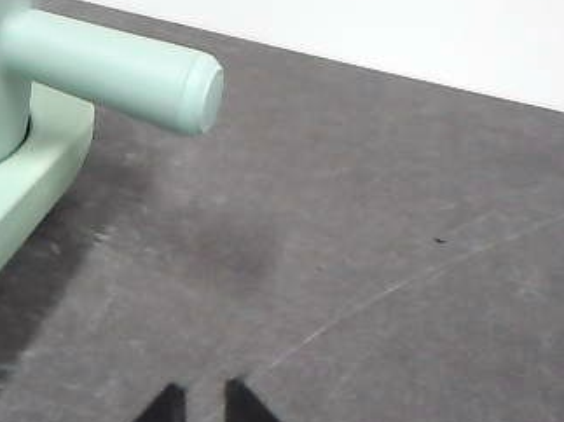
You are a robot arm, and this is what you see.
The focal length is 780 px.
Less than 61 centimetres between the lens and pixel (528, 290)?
Yes

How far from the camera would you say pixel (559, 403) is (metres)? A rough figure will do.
Around 0.36 metres

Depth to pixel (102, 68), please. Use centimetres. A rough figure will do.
Around 29 centimetres

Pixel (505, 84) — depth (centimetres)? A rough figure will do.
Around 72 centimetres

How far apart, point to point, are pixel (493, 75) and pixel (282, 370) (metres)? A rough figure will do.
Around 0.46 metres

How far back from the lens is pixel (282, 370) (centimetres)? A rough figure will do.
Around 34 centimetres

